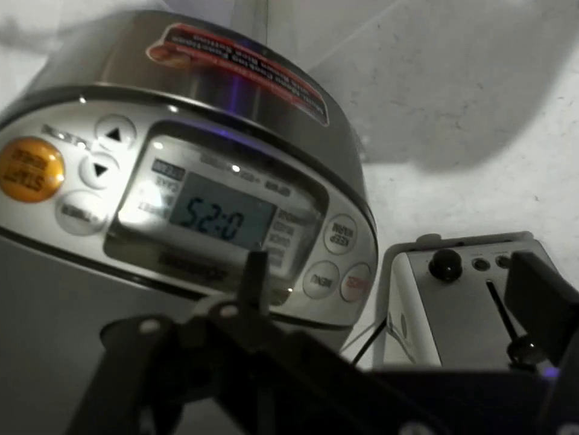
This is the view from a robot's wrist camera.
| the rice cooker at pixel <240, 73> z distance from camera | 23 cm |
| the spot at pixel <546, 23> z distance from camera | 31 cm |
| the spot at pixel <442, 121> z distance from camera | 36 cm |
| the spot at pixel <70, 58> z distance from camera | 21 cm |
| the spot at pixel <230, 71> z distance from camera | 22 cm |
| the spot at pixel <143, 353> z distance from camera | 10 cm |
